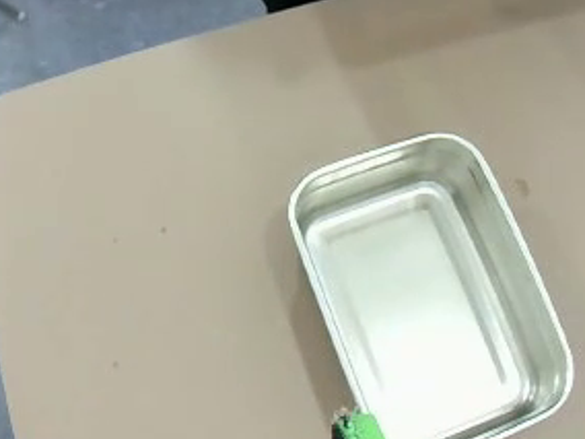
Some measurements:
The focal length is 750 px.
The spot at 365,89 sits 53 cm from the camera.
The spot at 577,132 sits 52 cm from the camera.
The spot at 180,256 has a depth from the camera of 49 cm.
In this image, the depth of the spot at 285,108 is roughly 53 cm.
